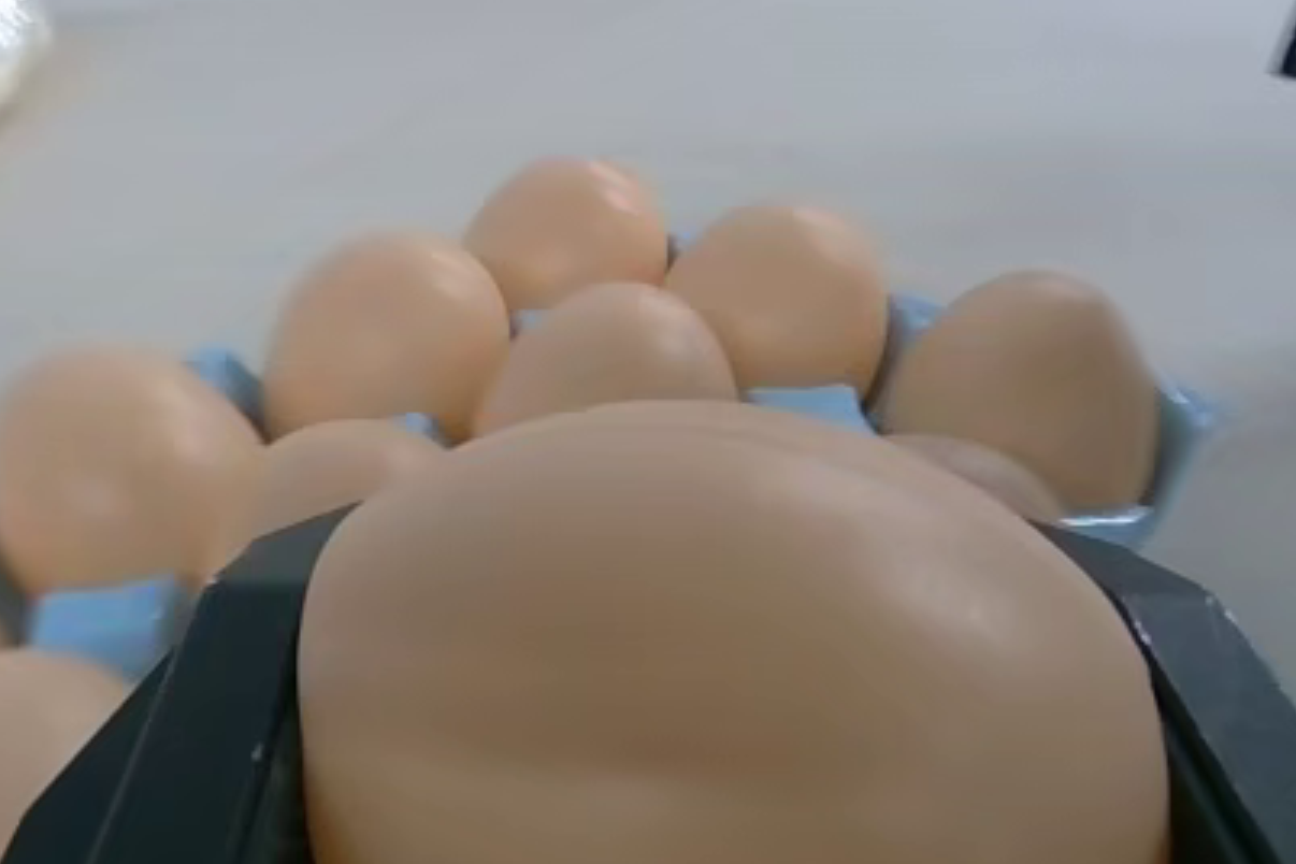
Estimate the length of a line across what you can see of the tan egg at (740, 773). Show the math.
Physical span: about 4.5 cm
Endpoints: (307, 773), (1165, 773)
Span in pixels = 1165 - 307 = 858 px
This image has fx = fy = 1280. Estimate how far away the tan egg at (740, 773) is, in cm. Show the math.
Depth = focal length * physical span / span in pixels = 1280 * 4.5 / 858 = 6.7 cm
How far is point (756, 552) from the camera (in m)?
0.07
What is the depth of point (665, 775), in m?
0.06
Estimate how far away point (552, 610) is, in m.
0.07
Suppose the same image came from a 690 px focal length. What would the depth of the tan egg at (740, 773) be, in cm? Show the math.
Depth = focal length * physical span / span in pixels = 690 * 4.5 / 858 = 3.6 cm
